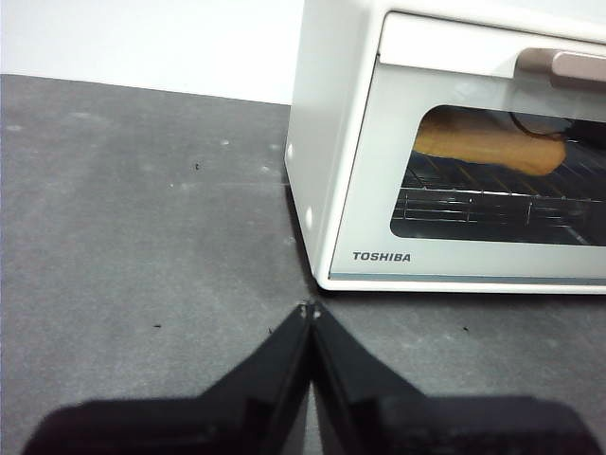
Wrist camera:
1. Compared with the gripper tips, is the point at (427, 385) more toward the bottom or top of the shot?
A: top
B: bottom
B
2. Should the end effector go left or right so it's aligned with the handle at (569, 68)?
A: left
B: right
B
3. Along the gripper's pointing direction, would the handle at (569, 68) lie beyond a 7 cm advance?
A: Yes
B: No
A
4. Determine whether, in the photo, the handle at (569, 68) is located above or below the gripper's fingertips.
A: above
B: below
A
